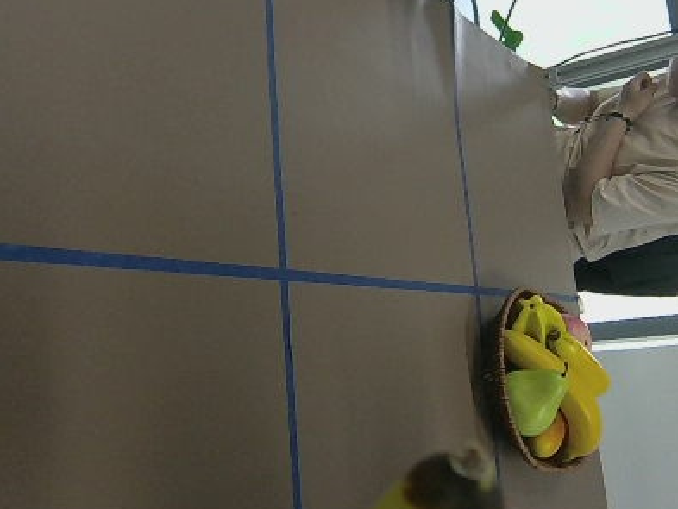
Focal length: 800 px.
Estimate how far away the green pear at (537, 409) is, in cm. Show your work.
Actual size ≈ 7.4 cm
Opposite edges: (537, 370), (537, 433)
Size in the image = 433 − 370 = 63 px
Distance = focal length × actual size ÷ size in the image = 800 × 7.4 ÷ 63 = 94.0 cm
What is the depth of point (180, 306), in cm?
59.2
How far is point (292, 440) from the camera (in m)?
0.67
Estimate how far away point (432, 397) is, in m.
0.87
